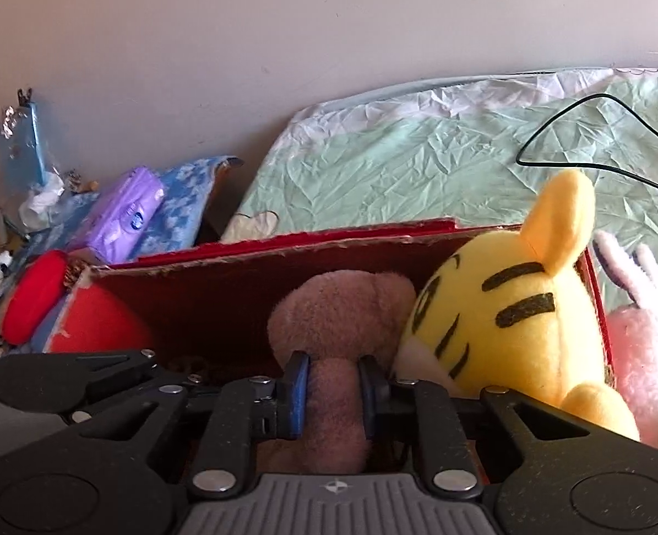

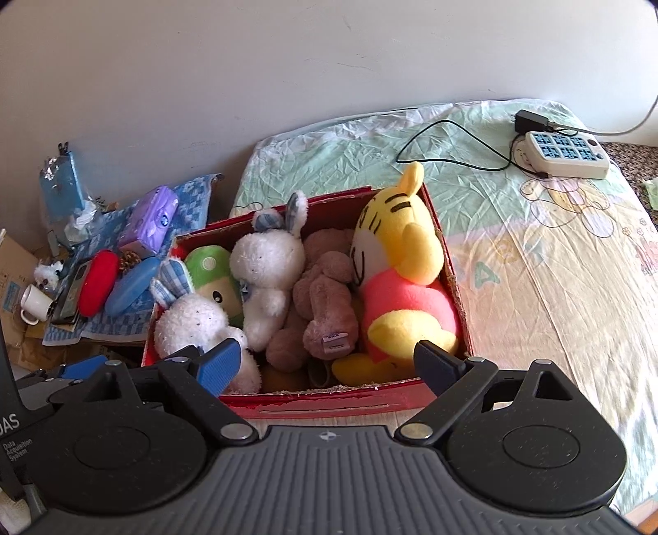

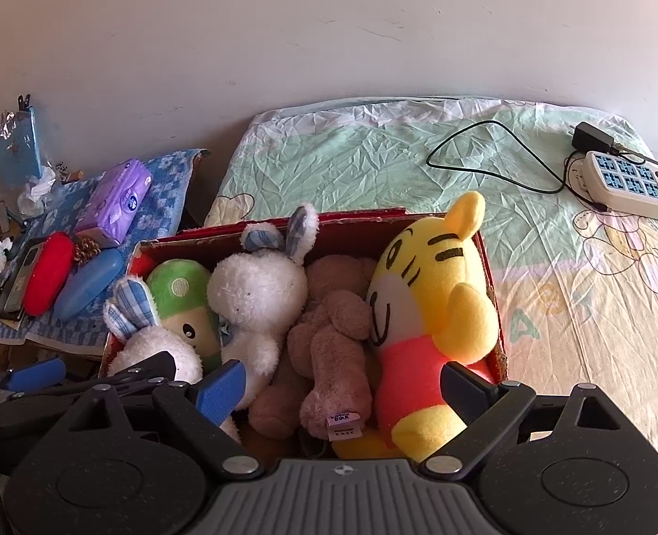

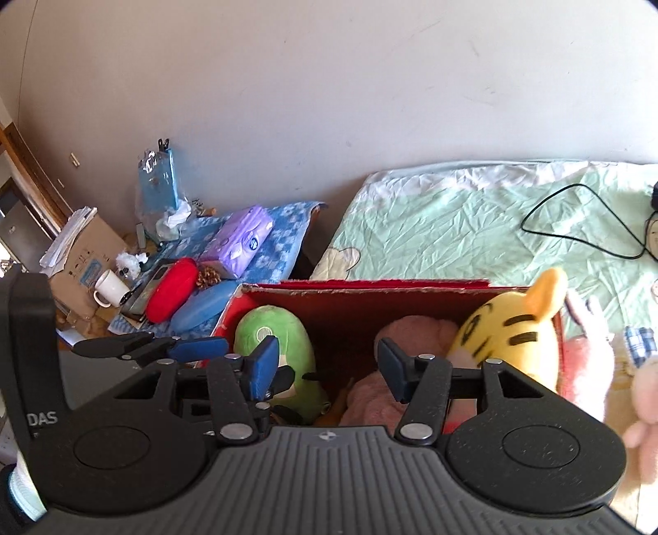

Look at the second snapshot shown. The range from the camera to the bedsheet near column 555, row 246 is 34 centimetres.
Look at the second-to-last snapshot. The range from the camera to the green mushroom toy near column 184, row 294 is 26 centimetres.
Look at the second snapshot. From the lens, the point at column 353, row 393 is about 20 centimetres away.
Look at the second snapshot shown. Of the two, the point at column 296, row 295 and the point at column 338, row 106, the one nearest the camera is the point at column 296, row 295.
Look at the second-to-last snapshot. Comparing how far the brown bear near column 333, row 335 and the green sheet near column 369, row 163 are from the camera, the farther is the green sheet.
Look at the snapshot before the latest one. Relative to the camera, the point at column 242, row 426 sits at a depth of 24 centimetres.
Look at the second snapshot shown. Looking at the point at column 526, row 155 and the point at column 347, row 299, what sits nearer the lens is the point at column 347, row 299.
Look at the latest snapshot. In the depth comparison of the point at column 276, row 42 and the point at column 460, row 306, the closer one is the point at column 460, row 306.
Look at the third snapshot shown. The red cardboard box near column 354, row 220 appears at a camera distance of 26 centimetres.
